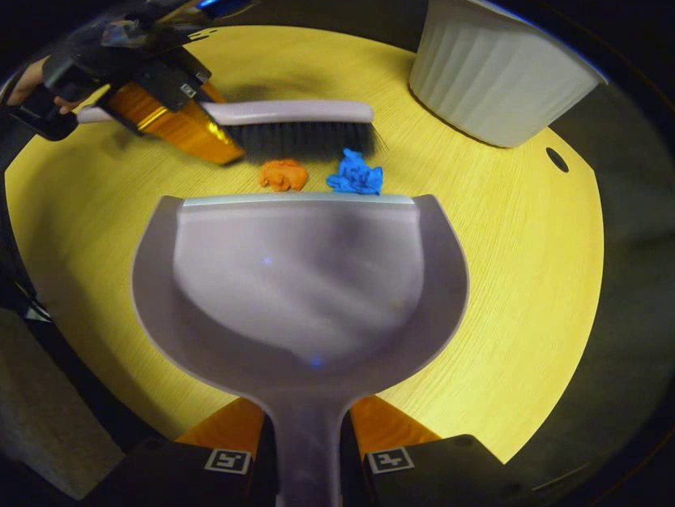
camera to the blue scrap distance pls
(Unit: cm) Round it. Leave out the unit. 19
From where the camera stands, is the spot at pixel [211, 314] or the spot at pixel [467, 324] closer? spot at pixel [211, 314]
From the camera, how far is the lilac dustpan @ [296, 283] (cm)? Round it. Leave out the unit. 16
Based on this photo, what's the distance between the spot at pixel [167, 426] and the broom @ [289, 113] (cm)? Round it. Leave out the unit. 30
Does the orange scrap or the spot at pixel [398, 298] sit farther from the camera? orange scrap
